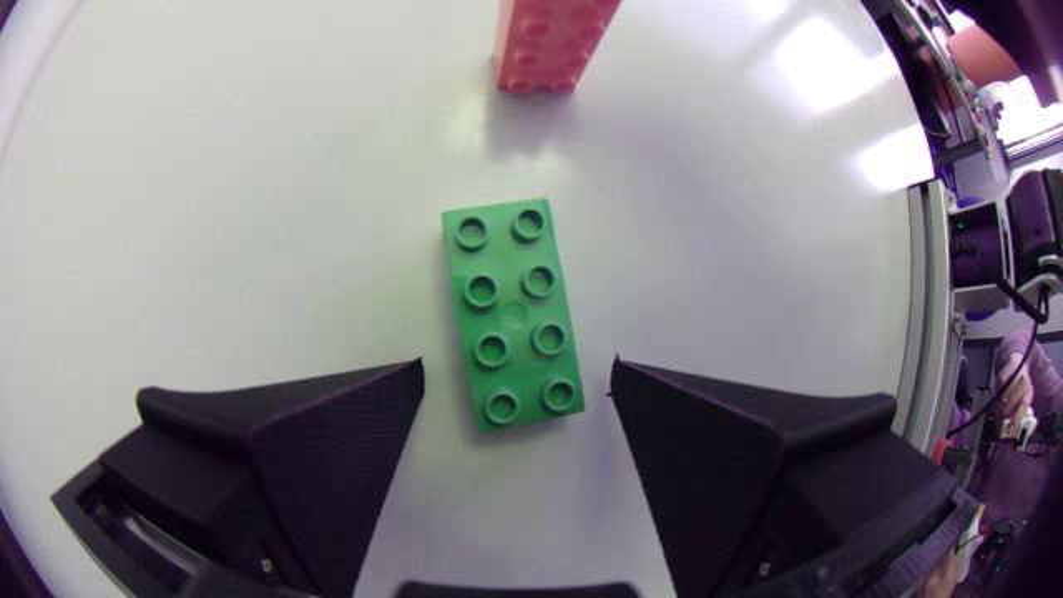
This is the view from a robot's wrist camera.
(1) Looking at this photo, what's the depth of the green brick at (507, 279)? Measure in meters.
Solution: I'd say 0.103 m.
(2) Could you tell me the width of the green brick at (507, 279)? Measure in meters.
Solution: Looks like 0.030 m.
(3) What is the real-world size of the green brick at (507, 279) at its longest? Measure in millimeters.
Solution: I'd say 61 mm.
